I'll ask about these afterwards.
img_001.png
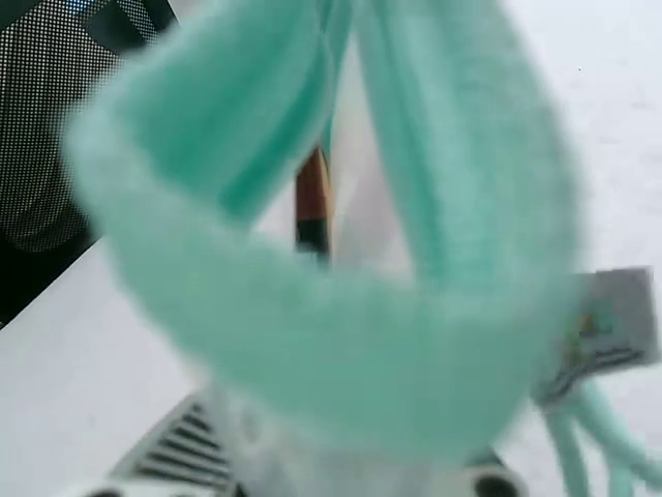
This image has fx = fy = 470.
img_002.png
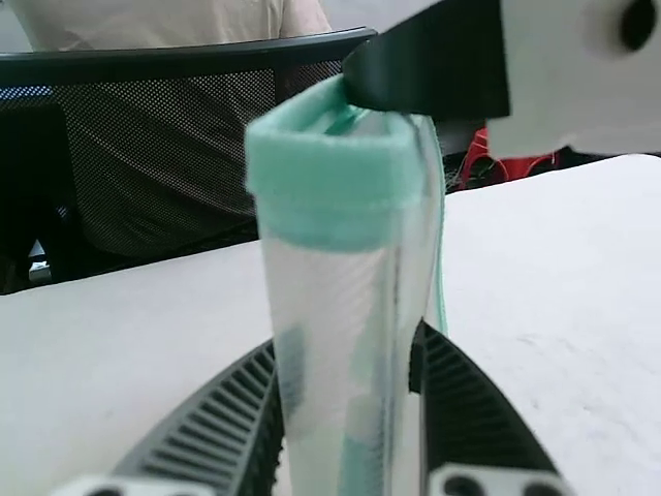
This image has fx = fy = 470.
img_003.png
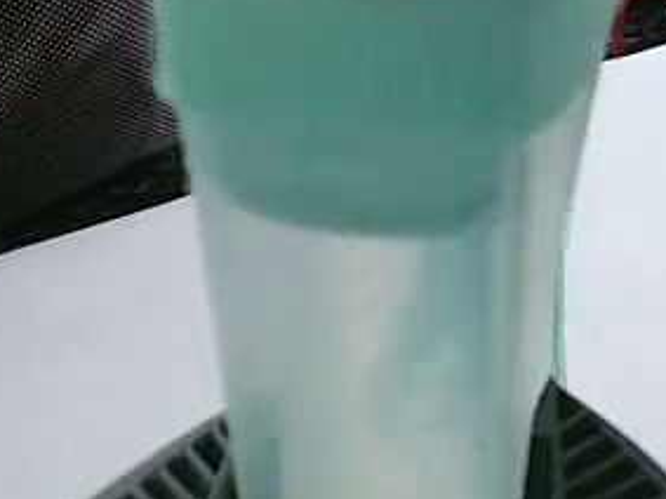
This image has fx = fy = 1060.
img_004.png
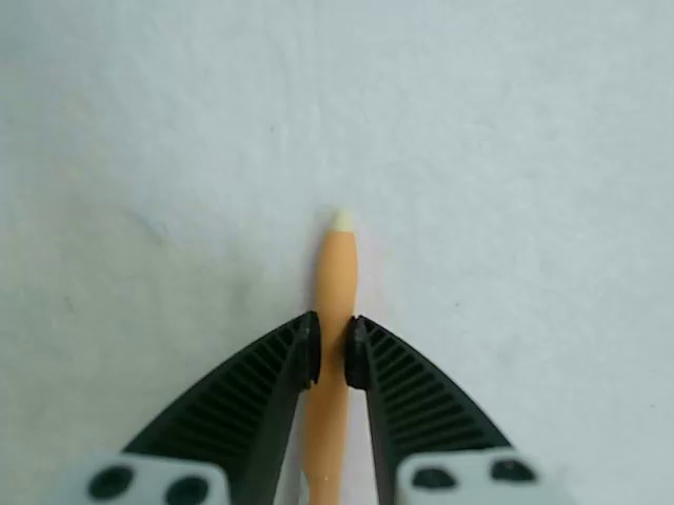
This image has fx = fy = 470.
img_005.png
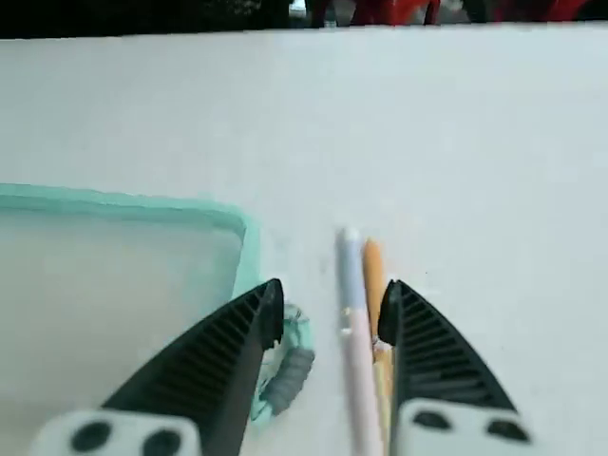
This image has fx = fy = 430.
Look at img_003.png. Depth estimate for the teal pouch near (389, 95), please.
About 91mm.
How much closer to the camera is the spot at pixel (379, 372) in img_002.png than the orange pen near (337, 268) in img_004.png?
31mm.
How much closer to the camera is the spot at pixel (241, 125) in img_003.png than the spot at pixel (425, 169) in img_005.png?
252mm.
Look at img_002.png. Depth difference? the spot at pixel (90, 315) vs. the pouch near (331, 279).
About 313mm.
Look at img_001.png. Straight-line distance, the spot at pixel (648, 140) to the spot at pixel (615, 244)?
About 67mm.
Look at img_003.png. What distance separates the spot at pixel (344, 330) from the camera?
About 105mm.
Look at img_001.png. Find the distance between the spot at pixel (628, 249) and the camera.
About 212mm.
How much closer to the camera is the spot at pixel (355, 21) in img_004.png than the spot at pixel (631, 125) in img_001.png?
112mm.
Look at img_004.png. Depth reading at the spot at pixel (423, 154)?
About 140mm.
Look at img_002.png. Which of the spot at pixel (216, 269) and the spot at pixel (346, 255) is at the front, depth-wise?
The spot at pixel (346, 255).
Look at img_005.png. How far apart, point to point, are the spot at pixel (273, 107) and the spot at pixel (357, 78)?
About 90mm.
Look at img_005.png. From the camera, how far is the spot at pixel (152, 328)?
About 268mm.
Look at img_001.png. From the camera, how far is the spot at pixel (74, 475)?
About 311mm.
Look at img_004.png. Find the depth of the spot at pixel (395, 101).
About 139mm.
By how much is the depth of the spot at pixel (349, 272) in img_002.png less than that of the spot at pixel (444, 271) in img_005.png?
206mm.
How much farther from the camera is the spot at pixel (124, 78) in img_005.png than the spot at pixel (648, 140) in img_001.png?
148mm.
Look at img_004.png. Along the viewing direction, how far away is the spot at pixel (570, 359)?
About 144mm.
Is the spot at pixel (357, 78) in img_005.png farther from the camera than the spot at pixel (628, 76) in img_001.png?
Yes.
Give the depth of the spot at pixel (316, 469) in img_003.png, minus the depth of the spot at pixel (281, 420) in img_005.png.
-133mm.
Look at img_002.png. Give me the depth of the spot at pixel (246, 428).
About 93mm.
